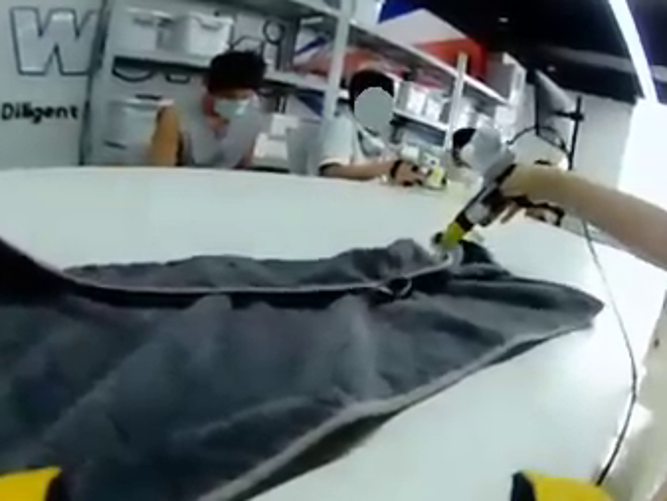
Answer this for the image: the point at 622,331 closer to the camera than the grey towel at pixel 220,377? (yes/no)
No
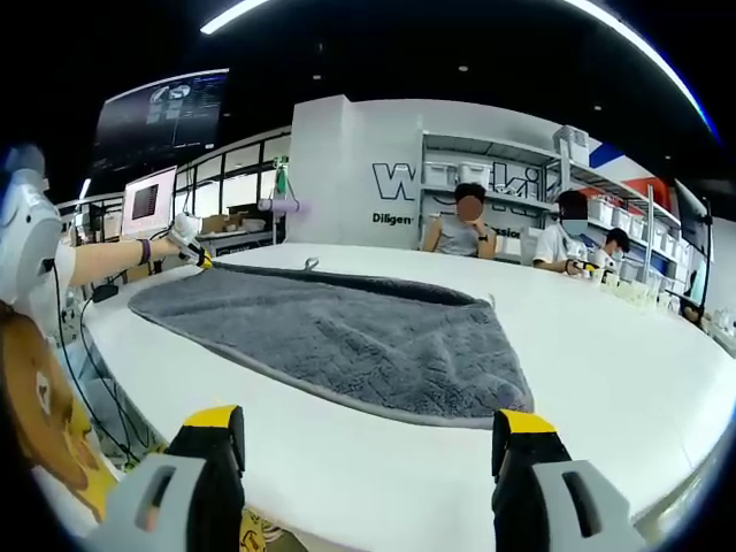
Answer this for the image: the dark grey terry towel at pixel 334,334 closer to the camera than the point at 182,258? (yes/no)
Yes
